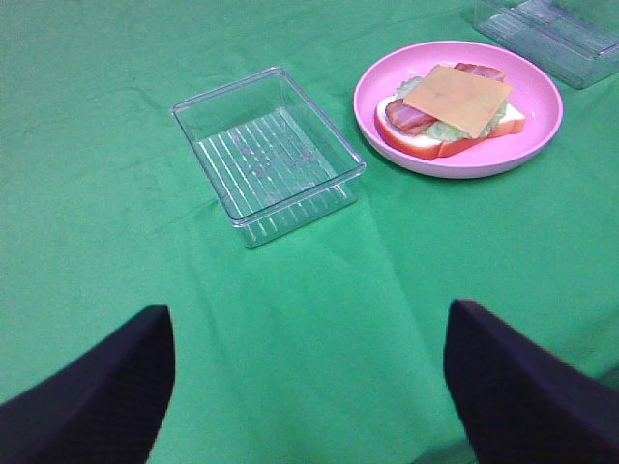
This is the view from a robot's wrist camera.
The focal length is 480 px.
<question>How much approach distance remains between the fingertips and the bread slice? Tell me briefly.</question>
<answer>I'd say 36 centimetres.</answer>
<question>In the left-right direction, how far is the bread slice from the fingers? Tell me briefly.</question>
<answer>Looks like 12 centimetres to the right.</answer>
